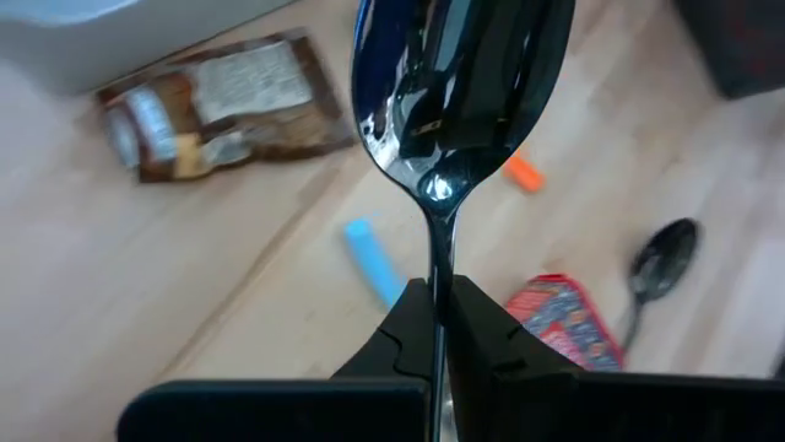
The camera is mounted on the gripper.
Query: How long is the brown food packet at (221, 104) at its longest point?
(a) 1 centimeter
(b) 3 centimeters
(c) 6 centimeters
(d) 12 centimeters
Result: d
Query: Judging by the image, how wide do you think the brown food packet at (221, 104) is?
(a) 13 centimeters
(b) 7 centimeters
Result: b
Query: How far does the shiny metal spoon at (460, 100) lie from the point of view of this shot?
(a) 18 centimeters
(b) 9 centimeters
Result: b
